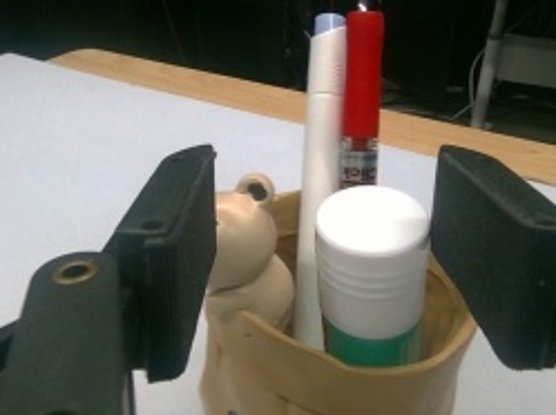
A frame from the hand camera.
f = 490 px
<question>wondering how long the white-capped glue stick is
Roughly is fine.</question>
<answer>It's about 4 cm long.</answer>
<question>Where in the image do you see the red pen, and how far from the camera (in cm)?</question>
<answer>(362, 97), 14 cm</answer>
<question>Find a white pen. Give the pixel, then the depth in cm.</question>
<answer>(322, 152), 16 cm</answer>
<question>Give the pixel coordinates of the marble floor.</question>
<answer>I can't see the marble floor here.</answer>
